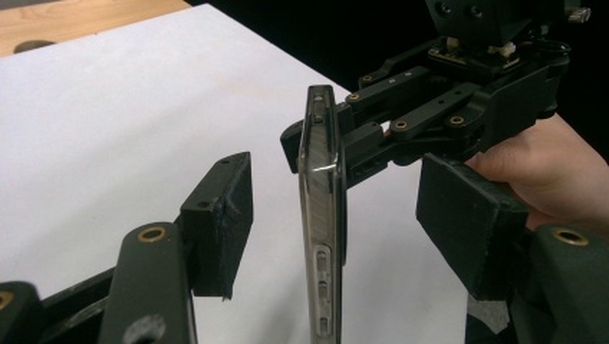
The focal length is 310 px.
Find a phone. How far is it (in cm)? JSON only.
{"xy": [322, 178], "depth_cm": 7.9}
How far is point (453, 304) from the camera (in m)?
0.29
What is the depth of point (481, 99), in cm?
13.1
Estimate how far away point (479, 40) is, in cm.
15.5
